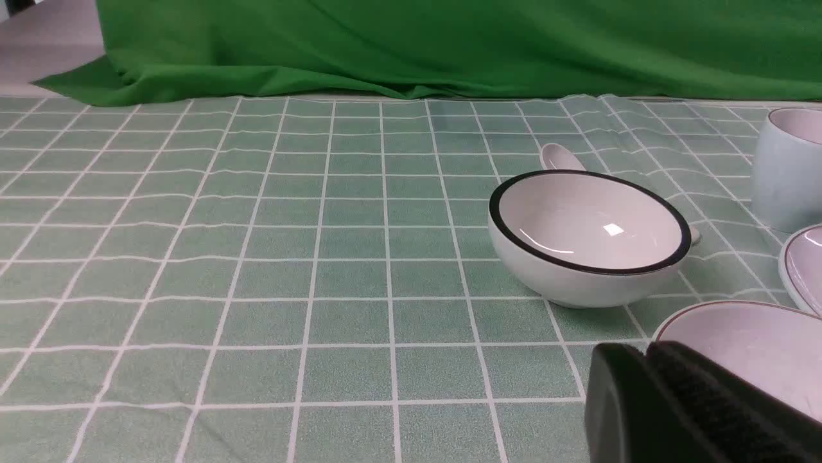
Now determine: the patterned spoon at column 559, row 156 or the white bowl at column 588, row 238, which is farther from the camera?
The patterned spoon.
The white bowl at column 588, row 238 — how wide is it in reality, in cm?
About 11.1 cm.
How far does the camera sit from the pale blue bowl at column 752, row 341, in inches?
About 11.7 in.
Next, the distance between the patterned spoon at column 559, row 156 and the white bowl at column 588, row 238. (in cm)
About 13.9 cm.
